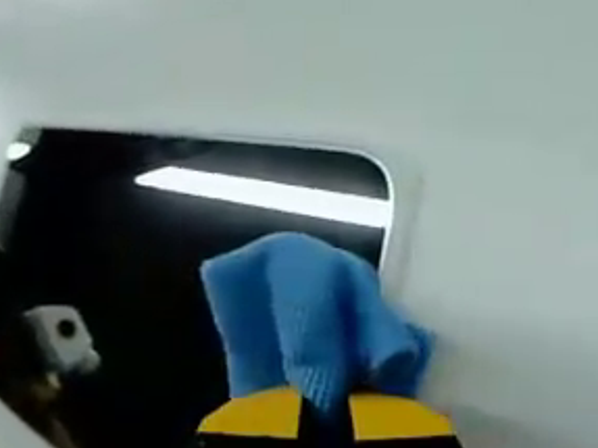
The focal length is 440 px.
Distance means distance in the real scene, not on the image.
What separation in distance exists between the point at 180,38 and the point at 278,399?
168mm

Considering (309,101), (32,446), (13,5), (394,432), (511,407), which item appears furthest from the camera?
(13,5)

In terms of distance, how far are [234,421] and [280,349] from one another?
0.099ft

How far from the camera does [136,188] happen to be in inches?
7.00

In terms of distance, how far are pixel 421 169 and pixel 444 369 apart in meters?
0.064

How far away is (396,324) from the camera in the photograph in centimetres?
10.8

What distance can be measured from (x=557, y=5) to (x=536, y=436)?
0.148 meters

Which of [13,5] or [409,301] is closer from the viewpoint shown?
[409,301]

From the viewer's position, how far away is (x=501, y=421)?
0.375 ft

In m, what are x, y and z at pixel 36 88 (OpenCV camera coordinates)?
(-0.172, -0.085, 0.240)

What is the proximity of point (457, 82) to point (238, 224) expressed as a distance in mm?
91

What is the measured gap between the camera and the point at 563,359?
110mm

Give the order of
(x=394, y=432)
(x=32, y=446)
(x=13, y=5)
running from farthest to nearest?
1. (x=13, y=5)
2. (x=32, y=446)
3. (x=394, y=432)

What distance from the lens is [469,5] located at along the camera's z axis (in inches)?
5.52

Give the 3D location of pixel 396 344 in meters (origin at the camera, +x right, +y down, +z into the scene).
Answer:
(0.024, 0.030, 0.103)

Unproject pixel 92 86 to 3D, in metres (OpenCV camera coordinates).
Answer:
(-0.113, -0.073, 0.212)

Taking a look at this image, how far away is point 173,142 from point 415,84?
98mm

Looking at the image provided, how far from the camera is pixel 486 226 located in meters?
0.127

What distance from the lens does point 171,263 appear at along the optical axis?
163mm

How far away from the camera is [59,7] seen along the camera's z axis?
0.253 m

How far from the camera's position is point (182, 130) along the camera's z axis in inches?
7.02

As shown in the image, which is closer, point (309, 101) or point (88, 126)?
point (309, 101)

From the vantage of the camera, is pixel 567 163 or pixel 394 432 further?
pixel 567 163
